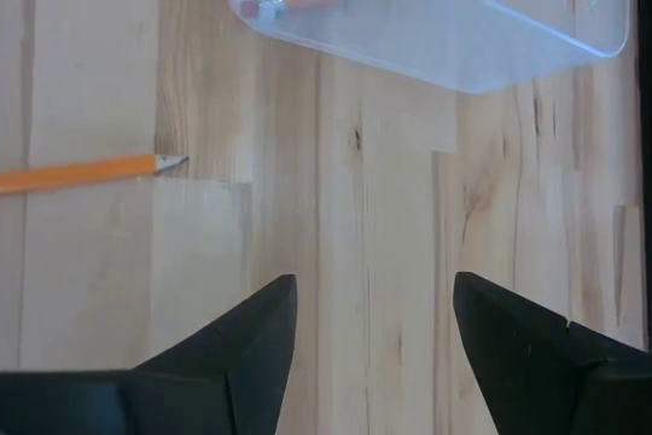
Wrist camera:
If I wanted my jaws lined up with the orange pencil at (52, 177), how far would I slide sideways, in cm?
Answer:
Left: 12.3 cm.
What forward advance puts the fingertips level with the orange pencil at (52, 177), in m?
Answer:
0.052 m.
